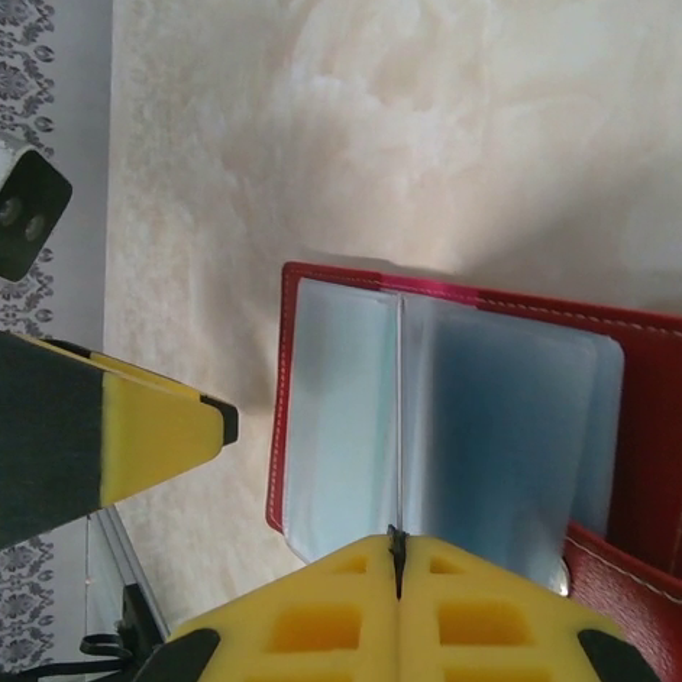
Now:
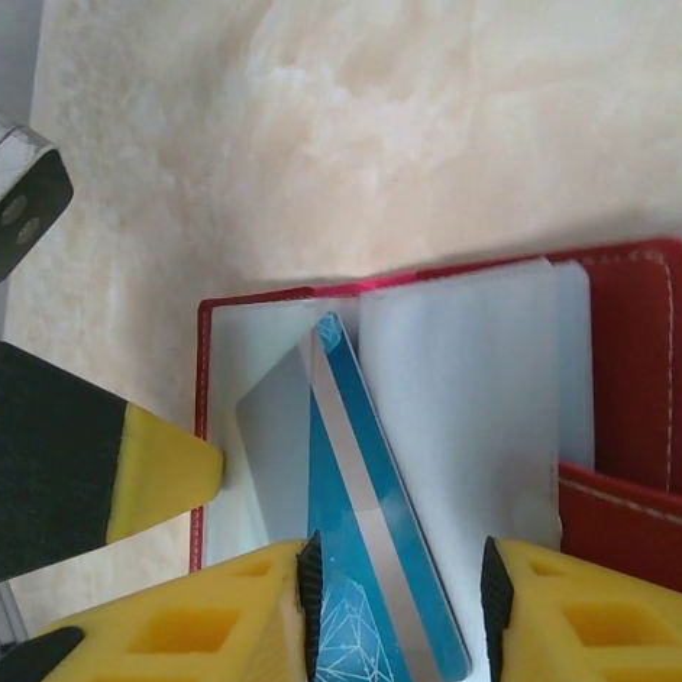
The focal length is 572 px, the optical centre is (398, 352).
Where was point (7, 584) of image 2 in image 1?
[126, 535]
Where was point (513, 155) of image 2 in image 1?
[520, 165]
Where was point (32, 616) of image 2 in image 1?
[148, 562]
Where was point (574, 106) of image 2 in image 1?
[571, 120]
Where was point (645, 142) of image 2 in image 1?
[631, 156]
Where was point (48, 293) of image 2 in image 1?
[138, 280]
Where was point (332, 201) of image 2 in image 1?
[370, 204]
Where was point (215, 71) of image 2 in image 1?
[264, 77]
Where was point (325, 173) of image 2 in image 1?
[362, 177]
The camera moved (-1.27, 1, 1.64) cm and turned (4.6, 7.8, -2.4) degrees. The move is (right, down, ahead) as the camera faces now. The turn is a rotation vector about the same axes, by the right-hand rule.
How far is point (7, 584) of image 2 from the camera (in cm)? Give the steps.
In image 1: (126, 535)
Lens distortion: small
With the camera's turn undone = (126, 535) rotated by (-4.6, -7.8, 2.4) degrees = (3, 590)
Parallax in y = 590 - 584 = 6 px, too small to triangulate
Depth by eye ~ 41.3 cm
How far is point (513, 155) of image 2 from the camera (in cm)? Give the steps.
In image 1: (520, 165)
Lens distortion: small
With the camera's turn undone = (520, 165) rotated by (-4.6, -7.8, 2.4) degrees = (445, 221)
Parallax in x = 445 - 513 = -68 px
Pixels from centre = 445 - 398 = 47 px
Depth = (focal length * move right - pixels from centre * move ahead) / parallax = (572 * (-1.27) - 47 * 1.64) / (-68) = (-726.44 - 77.08) / (-68) = -803.52 / (-68) = 11.8 cm
